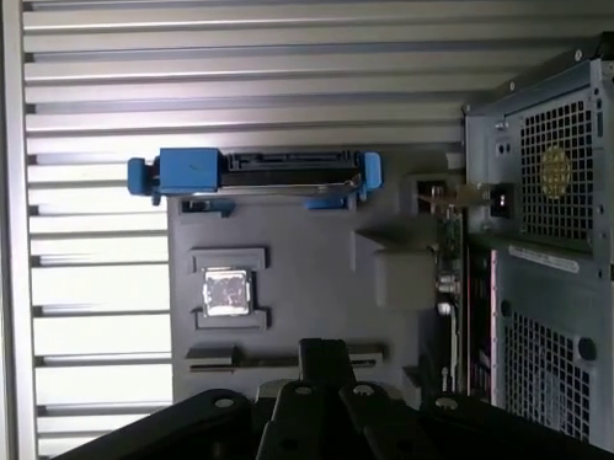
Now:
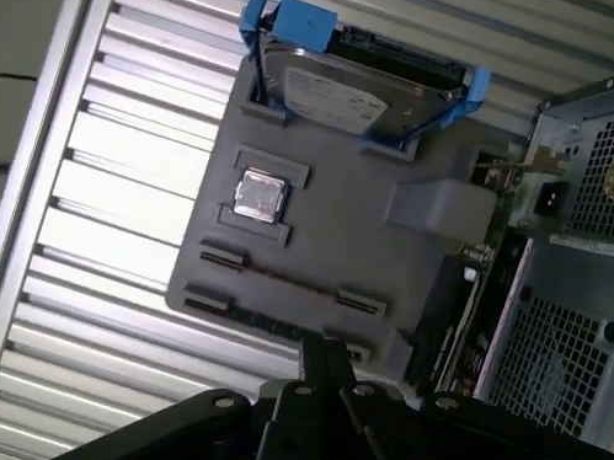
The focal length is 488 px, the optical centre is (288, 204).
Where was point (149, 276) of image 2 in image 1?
[152, 398]
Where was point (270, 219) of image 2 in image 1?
[244, 310]
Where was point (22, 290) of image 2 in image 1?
[39, 453]
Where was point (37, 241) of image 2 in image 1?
[36, 402]
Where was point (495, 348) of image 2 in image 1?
[496, 366]
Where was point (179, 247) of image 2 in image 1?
[170, 362]
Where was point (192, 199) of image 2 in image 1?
[167, 312]
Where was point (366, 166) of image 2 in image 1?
[317, 226]
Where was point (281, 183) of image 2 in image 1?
[243, 273]
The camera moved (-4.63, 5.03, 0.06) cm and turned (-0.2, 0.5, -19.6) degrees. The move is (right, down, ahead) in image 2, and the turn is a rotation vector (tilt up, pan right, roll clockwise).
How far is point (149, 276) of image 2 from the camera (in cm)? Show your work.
Same point in image 1: (152, 398)
Lens distortion: small
With the camera's turn undone = (152, 398) rotated by (0.2, -0.5, 19.6) degrees = (91, 339)
Shift in y = 339 - 276 = 63 px
Pixels from centre = 339 - 204 = 135 px
Depth = (focal length * move down - pixels from centre * move ahead) / shift = (488 * 5.03 - 135 * 0.06) / 63 = (2454.64 - 8.1) / 63 = 2446.54 / 63 = 38.8 cm
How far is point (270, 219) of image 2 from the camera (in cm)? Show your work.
Same point in image 1: (244, 310)
Lens distortion: small
With the camera's turn undone = (244, 310) rotated by (0.2, -0.5, 19.6) degrees = (207, 287)
Shift in y = 287 - 219 = 68 px
Pixels from centre = 287 - 204 = 83 px
Depth = (focal length * move down - pixels from centre * move ahead) / shift = (488 * 5.03 - 83 * 0.06) / 68 = (2454.64 - 4.98) / 68 = 2449.66 / 68 = 36.0 cm
